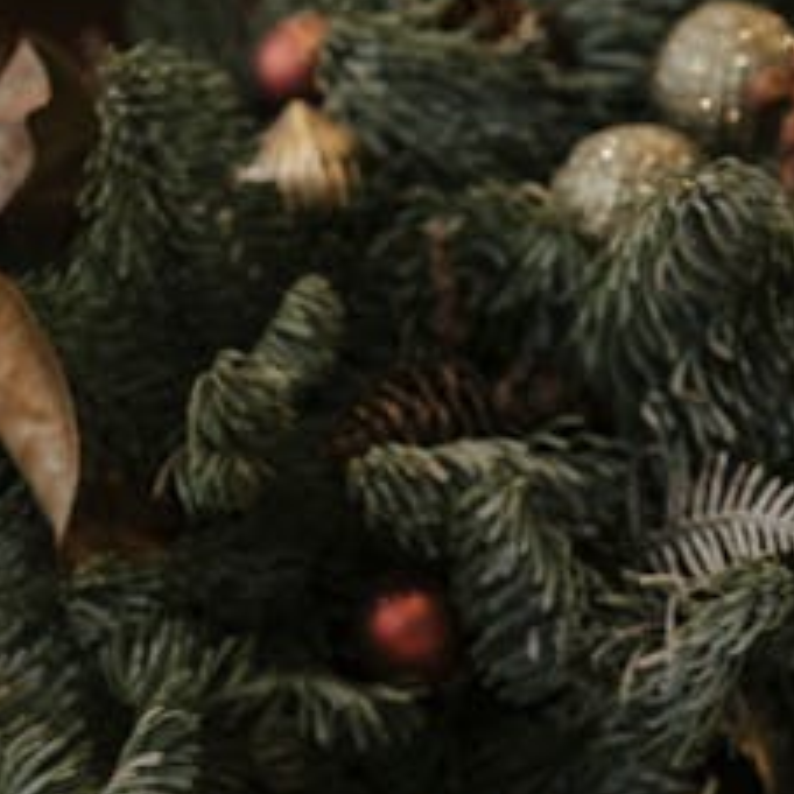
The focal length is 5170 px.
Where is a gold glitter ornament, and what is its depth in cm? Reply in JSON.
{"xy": [718, 64], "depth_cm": 114.3}
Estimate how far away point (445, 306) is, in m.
1.13
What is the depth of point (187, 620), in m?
1.09
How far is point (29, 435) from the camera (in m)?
1.08
